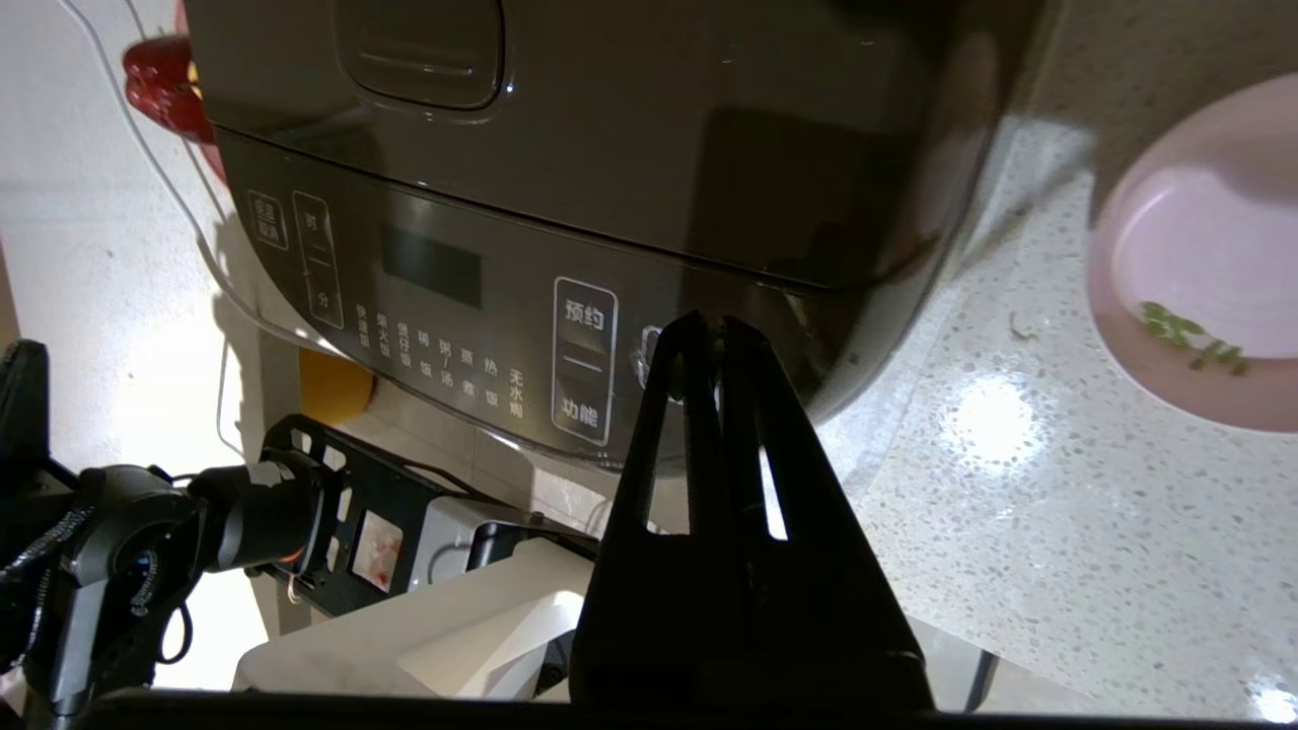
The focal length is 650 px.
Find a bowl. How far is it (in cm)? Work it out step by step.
Location: (1207, 252)
Endpoints: (1192, 115), (1192, 414)
Size in the image = 414 - 115 = 299 px
Physical size ≈ 11.2 cm
Depth = focal length · physical size / size in the image = 650 · 11.2 / 299 = 24.3 cm
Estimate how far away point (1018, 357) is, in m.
0.296
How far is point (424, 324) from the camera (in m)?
0.200
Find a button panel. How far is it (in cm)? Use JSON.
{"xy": [583, 360], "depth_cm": 17.2}
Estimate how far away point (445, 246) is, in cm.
18.0
